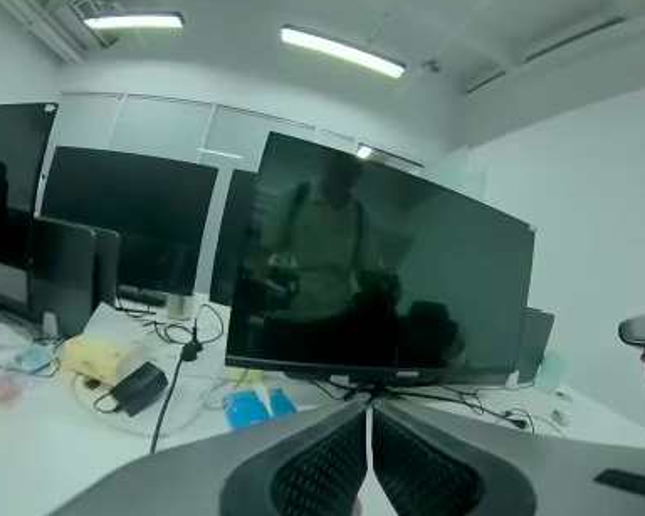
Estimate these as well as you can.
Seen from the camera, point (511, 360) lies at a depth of 0.45 m.
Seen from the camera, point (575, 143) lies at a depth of 1.21 m.
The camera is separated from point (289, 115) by 2.69 m.
